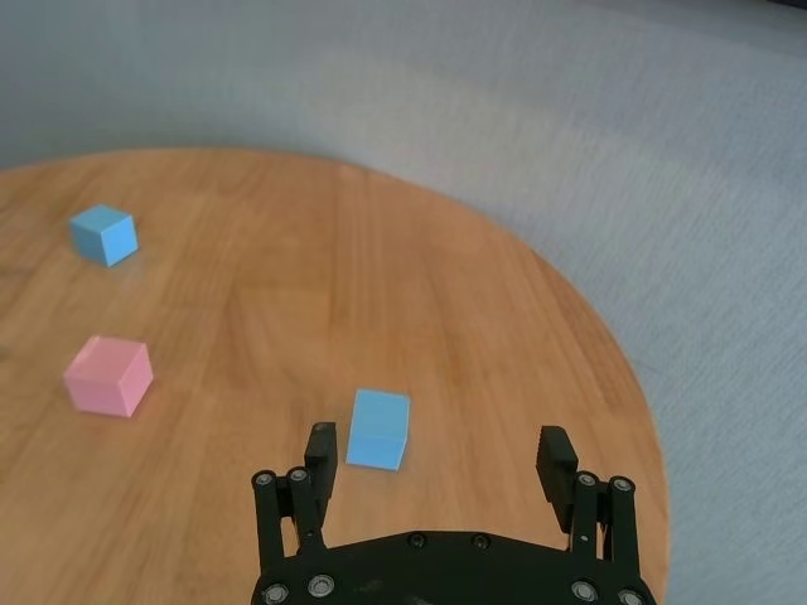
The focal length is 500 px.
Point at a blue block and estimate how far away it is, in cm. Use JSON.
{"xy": [102, 232], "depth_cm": 35.1}
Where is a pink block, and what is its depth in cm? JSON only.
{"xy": [107, 378], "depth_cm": 25.9}
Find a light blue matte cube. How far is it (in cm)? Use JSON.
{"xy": [380, 427], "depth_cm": 26.3}
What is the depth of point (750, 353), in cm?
50.7
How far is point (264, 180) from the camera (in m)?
0.510
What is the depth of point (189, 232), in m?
0.421
